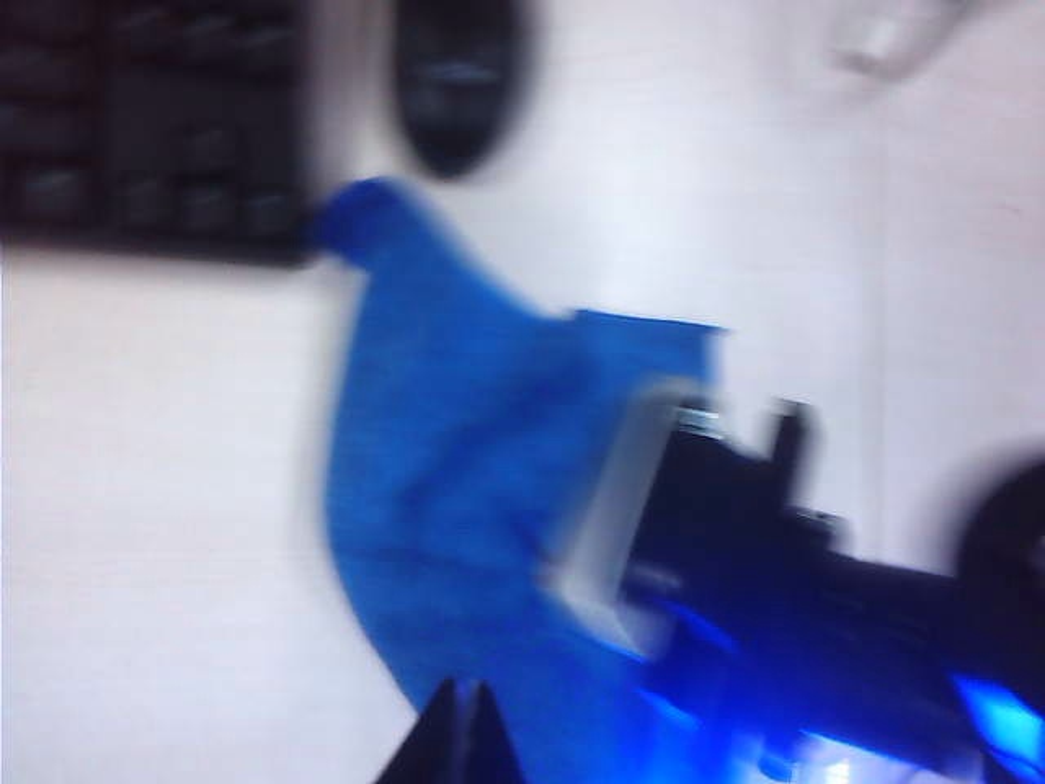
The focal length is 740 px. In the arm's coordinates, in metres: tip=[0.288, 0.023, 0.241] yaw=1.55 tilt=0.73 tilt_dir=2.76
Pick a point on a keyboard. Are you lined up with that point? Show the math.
Keyboard: at (151, 134)
Spot straight below the gripper: (346, 567)
Error right in the picture ≈ -0.079 m
Error up in the picture ≈ 0.150 m
Picture right, in the arm's axes = (cos(yaw), sin(yaw)) = (cos(1.55), sin(1.55)) = (0.021, 1.000)
Picture up, in the arm's axes = (-sin(yaw), cos(yaw)) = (-1.000, 0.021)
Move = error right * picture right + error up * picture up = -0.079 * (0.021, 1.000) + 0.150 * (-1.000, 0.021) = (-0.152, -0.076) m
Target = tip + move = (0.288, 0.023) + (-0.152, -0.076) = (0.136, -0.053) m
Distance to move = sqrt((-0.152)^2 + (-0.076)^2) = 0.170 m
Lined up (within 0.02 m)? 0.170 >= 0.02, so no
